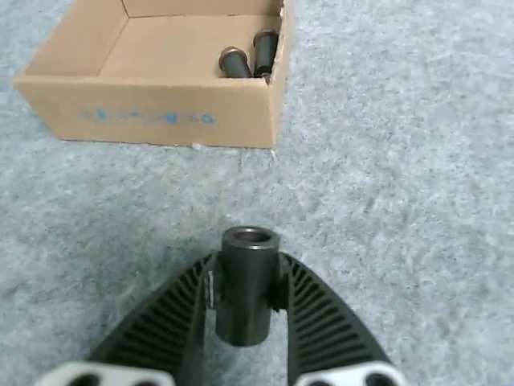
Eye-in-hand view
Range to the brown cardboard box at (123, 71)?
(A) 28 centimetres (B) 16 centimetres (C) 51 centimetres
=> A
